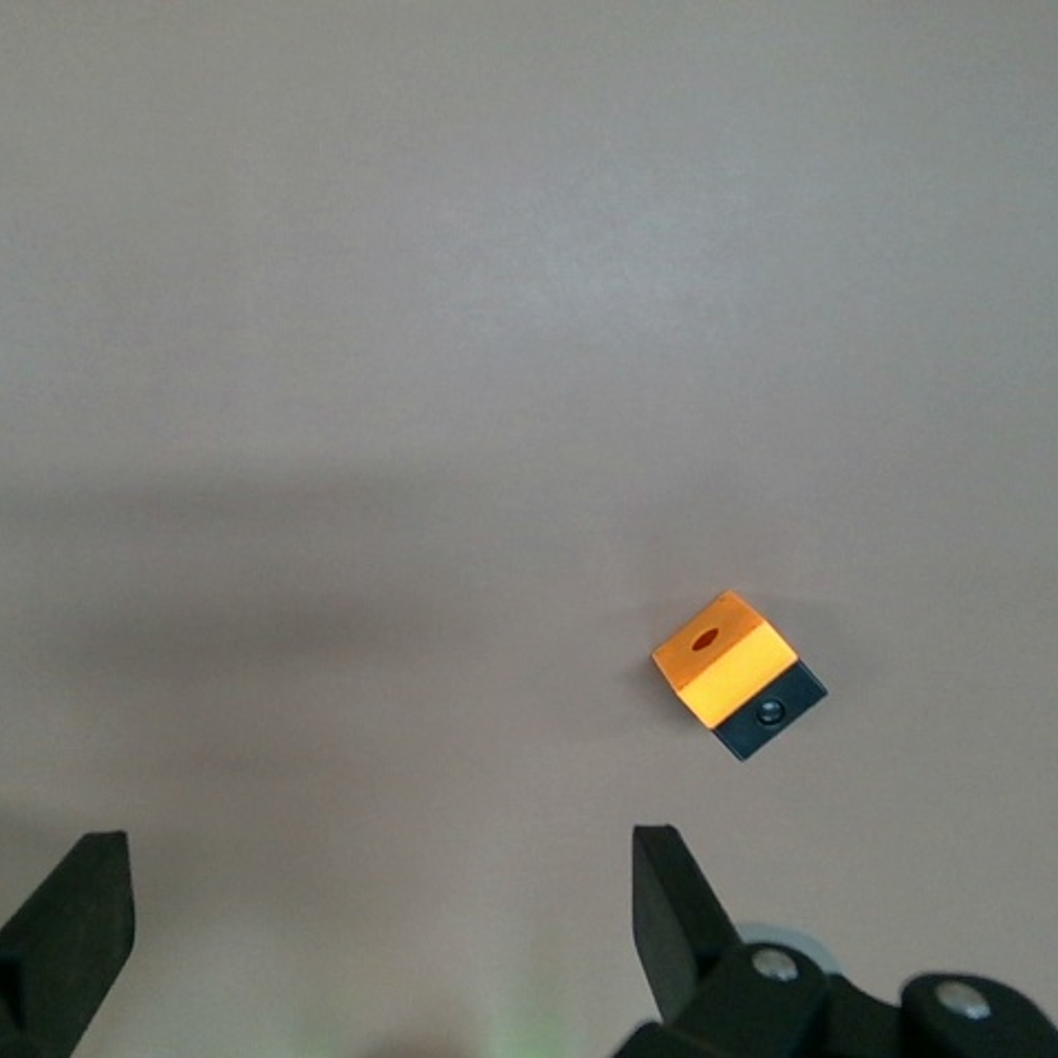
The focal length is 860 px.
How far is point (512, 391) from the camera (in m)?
0.568
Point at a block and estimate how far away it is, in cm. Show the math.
Location: (730, 666)
Edge pixels: (692, 621), (783, 729)
Size in pixels = √((783 - 692)² + (729 - 621)²) = 141 px
Real size ≈ 9.0 cm
Distance = focal length × real size / size in pixels = 860 × 9.0 / 141 = 54.9 cm
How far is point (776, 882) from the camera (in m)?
0.641
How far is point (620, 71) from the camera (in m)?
0.526
